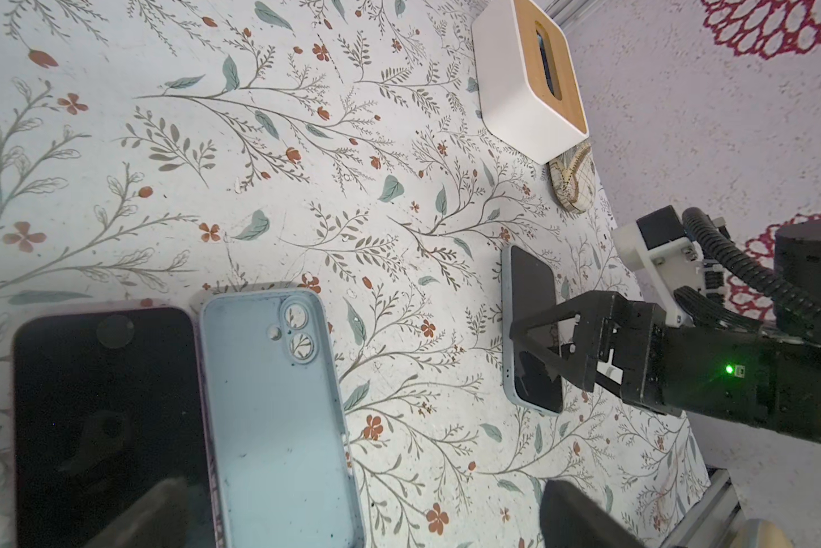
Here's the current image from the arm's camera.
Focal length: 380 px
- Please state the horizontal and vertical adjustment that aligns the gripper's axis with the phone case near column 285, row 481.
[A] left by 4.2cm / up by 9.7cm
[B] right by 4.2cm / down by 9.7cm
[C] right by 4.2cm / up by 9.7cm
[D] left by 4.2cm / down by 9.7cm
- [D]
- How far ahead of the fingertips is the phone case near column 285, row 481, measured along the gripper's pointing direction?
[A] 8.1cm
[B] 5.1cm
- [A]
